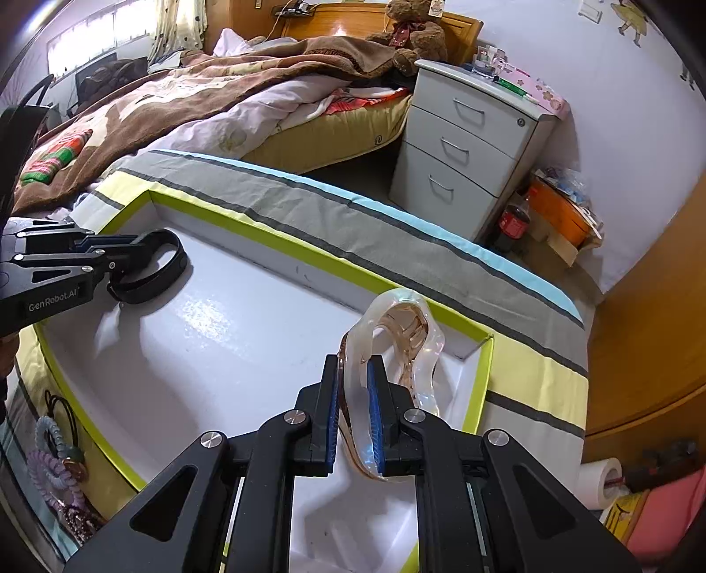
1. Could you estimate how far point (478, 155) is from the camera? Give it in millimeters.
I'd estimate 656 millimeters.
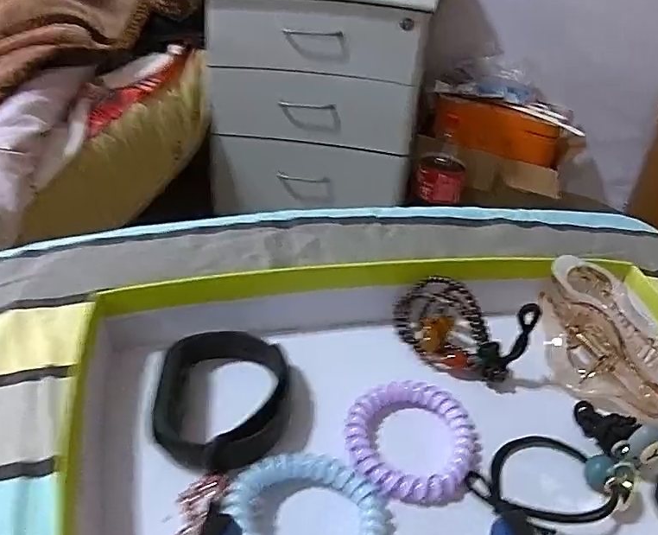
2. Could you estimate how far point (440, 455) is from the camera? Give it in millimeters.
I'd estimate 195 millimeters.
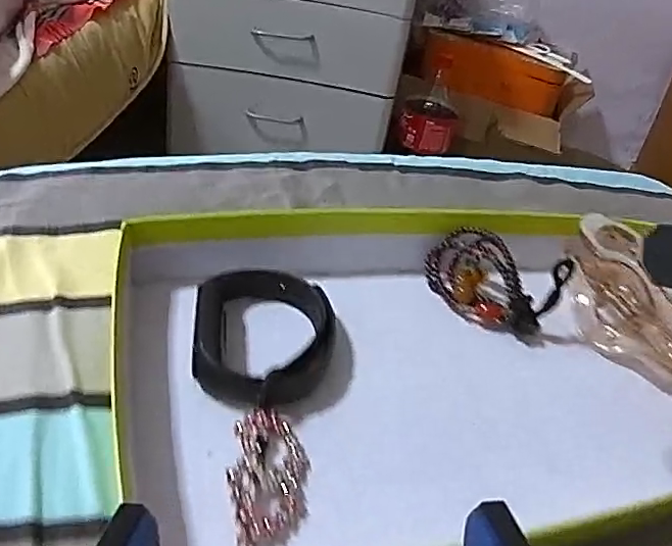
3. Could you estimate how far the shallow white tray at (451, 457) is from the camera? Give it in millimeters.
I'd estimate 220 millimeters.
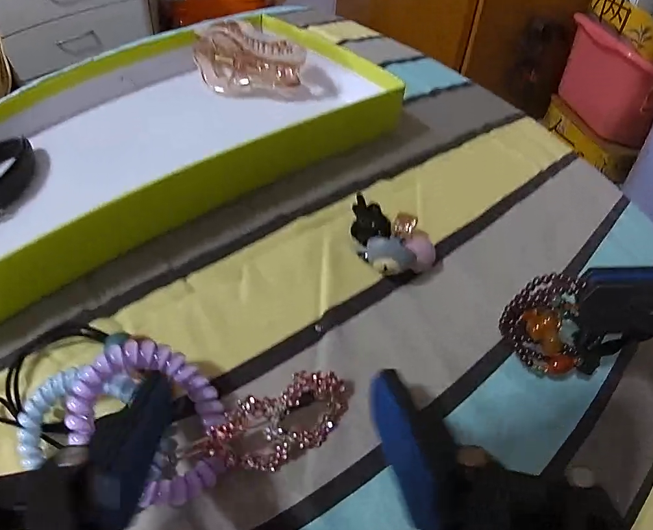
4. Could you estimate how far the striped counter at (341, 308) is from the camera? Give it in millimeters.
I'd estimate 156 millimeters.
